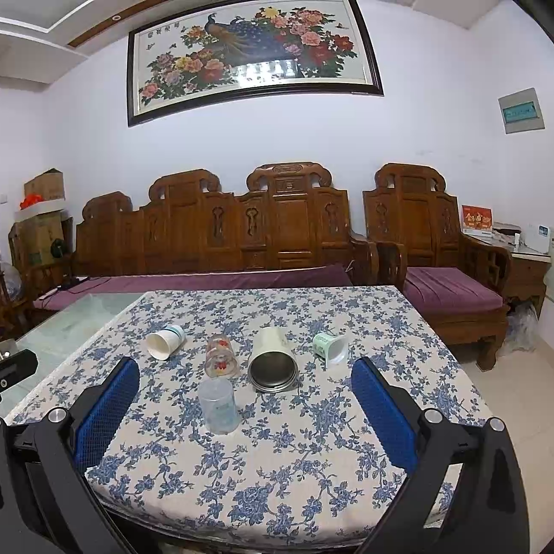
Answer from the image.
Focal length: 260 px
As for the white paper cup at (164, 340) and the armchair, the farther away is the armchair.
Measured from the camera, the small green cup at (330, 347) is twenty inches away.
